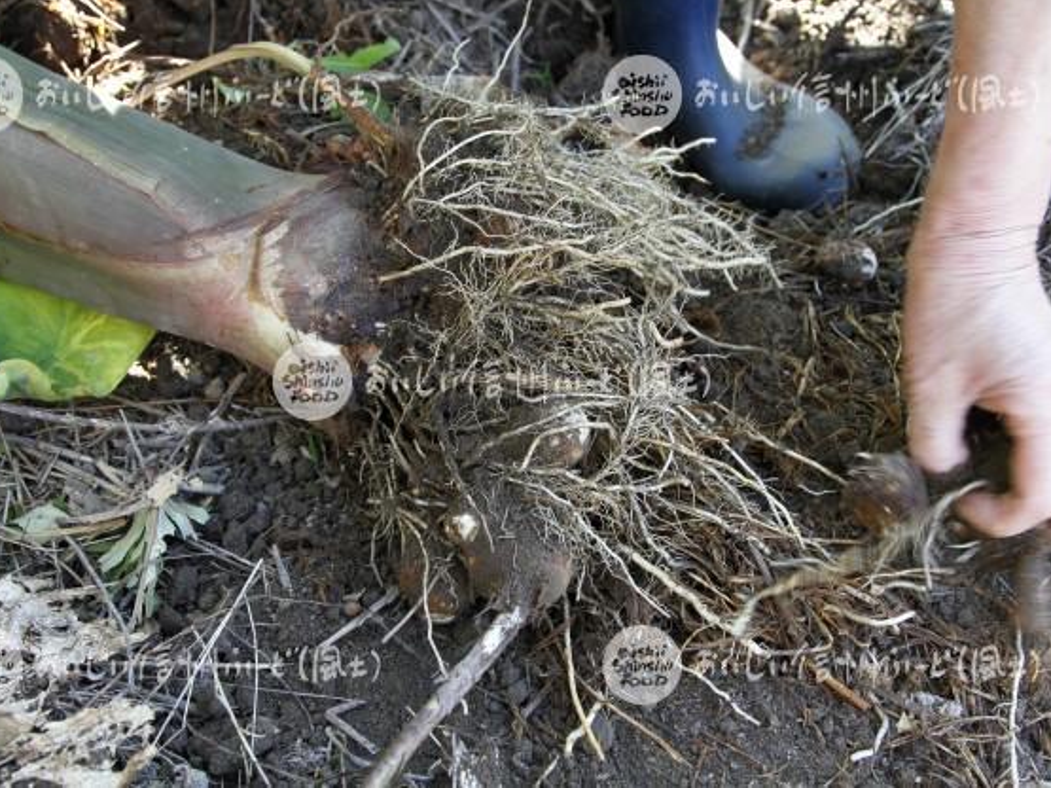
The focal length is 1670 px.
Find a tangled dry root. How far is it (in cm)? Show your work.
Pixel: (565, 351)
Endpoints: (470, 93), (709, 624)
Apparent size = √((709 - 470)² + (624 - 93)²) = 582 px
Physical size ≈ 30.9 cm
Distance from the camera = focal length · physical size / apparent size = 1670 · 30.9 / 582 = 88.7 cm
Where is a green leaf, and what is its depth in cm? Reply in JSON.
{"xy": [40, 345], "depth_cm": 92.7}
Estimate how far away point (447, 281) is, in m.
0.886
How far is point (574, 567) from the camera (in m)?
0.867
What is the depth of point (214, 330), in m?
0.906
